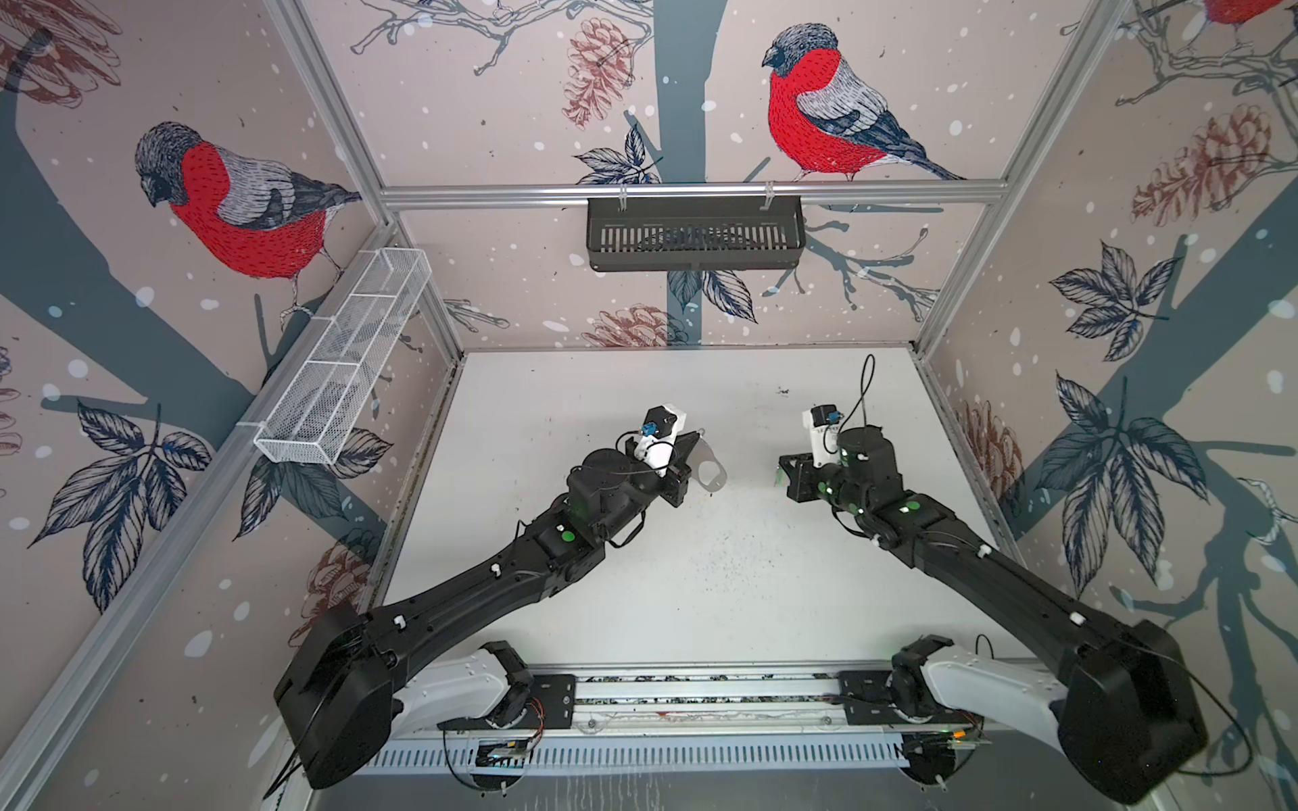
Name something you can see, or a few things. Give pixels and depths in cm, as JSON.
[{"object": "aluminium base rail", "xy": [641, 721], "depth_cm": 73.6}]
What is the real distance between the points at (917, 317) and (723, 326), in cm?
48.2
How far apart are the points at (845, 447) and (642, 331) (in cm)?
72.8
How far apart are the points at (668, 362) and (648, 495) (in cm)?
68.6
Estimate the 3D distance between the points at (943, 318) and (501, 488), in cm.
109.5
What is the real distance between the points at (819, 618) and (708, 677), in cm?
21.2
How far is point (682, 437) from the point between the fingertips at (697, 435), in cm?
3.7
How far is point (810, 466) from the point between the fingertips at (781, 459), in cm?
10.6
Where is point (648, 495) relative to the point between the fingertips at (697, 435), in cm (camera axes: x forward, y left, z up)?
-8.9, 7.0, -7.0
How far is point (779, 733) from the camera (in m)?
0.725
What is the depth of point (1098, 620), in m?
0.440
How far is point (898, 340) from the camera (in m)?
1.286
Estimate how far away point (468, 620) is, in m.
0.485
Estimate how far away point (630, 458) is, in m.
0.700
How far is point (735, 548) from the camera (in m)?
0.910
